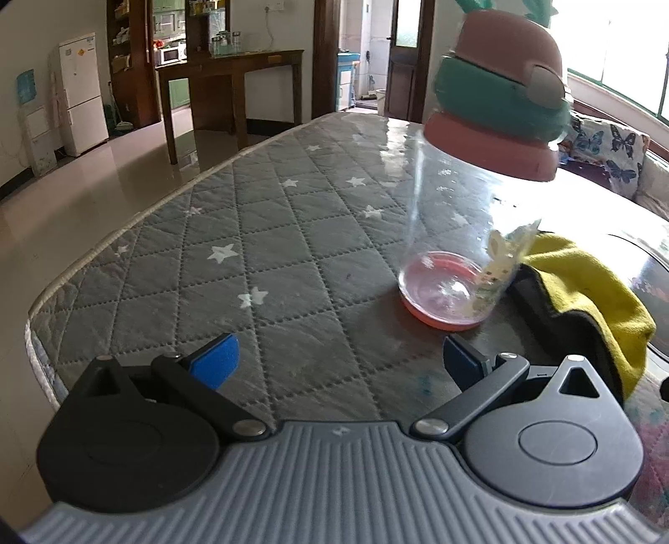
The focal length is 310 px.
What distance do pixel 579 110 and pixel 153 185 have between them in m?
3.297

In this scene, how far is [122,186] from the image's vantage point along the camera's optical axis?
1.954 m

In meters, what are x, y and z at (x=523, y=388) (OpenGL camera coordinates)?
(0.060, -0.041, -0.084)

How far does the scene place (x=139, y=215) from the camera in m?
0.310

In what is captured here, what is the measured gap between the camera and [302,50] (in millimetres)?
2105

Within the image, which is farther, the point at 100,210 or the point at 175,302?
the point at 100,210

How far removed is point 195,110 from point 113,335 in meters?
3.472

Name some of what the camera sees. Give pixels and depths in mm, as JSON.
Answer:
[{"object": "quilted table", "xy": [251, 234], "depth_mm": 288}]

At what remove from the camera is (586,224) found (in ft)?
1.185

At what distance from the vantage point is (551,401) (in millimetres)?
62

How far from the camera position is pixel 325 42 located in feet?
6.824

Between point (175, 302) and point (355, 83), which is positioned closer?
point (175, 302)

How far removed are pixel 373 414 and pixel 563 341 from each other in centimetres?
14.3

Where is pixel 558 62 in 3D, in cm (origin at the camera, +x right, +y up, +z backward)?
(10.2, 9.5, -9.7)

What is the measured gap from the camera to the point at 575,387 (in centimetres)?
7.5

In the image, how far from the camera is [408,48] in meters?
2.235

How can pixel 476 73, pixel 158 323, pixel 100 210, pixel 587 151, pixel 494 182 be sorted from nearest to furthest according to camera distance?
pixel 476 73 → pixel 494 182 → pixel 158 323 → pixel 587 151 → pixel 100 210

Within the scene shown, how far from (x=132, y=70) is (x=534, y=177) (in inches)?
179.89
